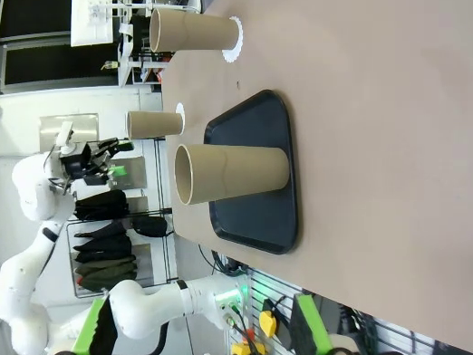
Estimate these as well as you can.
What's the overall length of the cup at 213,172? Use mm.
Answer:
173 mm
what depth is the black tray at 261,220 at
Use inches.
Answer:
22.9 in
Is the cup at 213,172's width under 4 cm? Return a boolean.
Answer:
false
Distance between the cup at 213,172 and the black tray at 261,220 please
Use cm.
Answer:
19.2 cm
